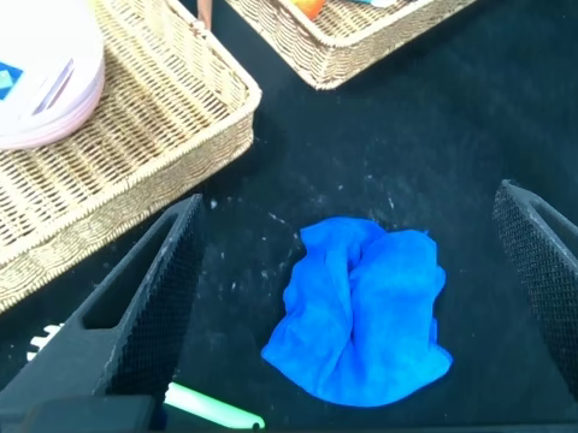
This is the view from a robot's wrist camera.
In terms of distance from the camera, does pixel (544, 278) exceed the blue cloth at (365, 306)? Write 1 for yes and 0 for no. 0
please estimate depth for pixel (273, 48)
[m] Around 0.449 metres
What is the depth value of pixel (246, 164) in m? Around 0.390 metres
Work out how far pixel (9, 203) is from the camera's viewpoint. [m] Around 0.332 metres
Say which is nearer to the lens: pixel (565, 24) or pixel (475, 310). Pixel (475, 310)
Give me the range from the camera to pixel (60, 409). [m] Around 0.063 metres
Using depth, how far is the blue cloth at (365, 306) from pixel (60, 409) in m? Around 0.259 metres
